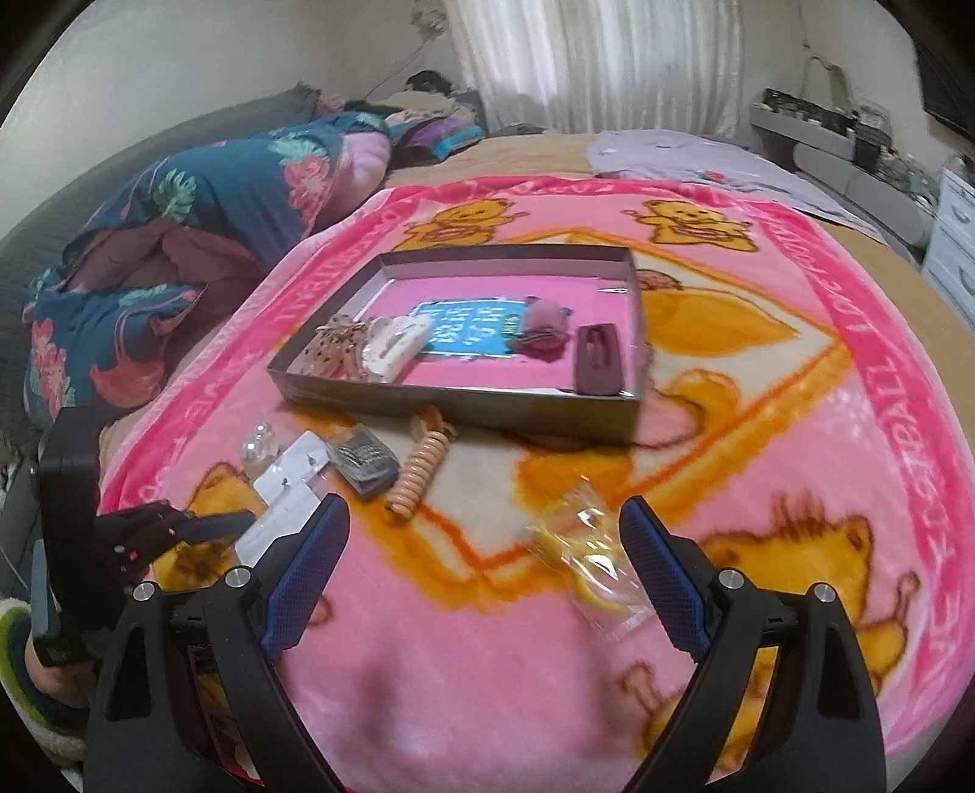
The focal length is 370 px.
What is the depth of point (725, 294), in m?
0.323
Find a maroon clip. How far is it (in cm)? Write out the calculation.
Location: (597, 342)
Opposite edges: (575, 360), (621, 360)
Span in the image = 621 - 575 = 46 px
Real span ≈ 3.2 cm
Depth = focal length · real span / span in the image = 370 · 3.2 / 46 = 25.7 cm
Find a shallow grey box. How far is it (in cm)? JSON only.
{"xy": [607, 419], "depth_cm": 21.7}
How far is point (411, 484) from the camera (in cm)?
21.3
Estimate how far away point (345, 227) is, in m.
0.629
